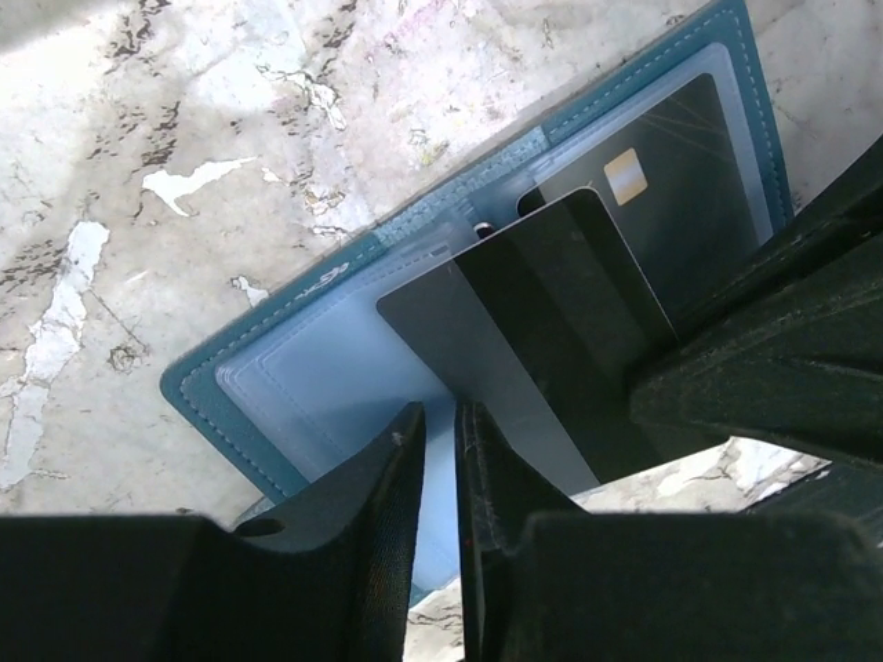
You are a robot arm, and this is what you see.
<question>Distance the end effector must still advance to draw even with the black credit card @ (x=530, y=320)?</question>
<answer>Something like 8 mm.</answer>
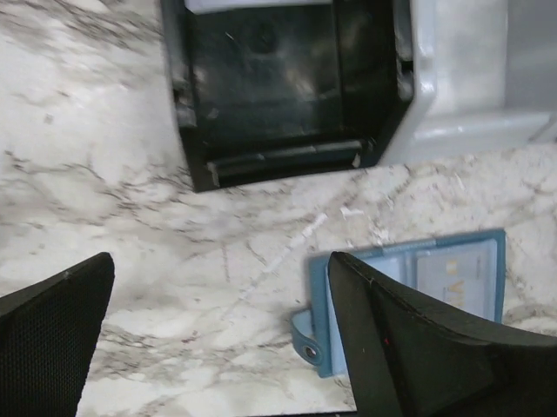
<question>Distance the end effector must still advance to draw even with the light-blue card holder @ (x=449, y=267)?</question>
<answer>Something like 70 mm.</answer>
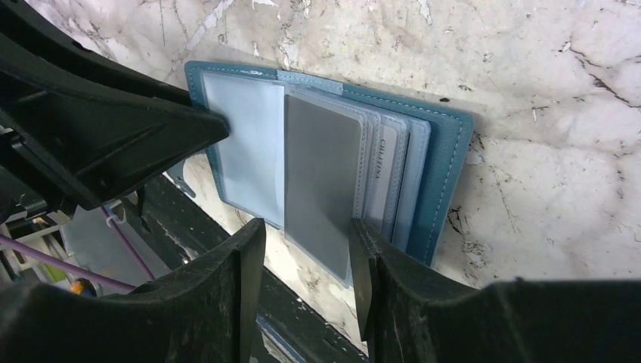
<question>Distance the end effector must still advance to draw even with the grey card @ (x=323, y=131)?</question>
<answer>Something like 33 mm.</answer>
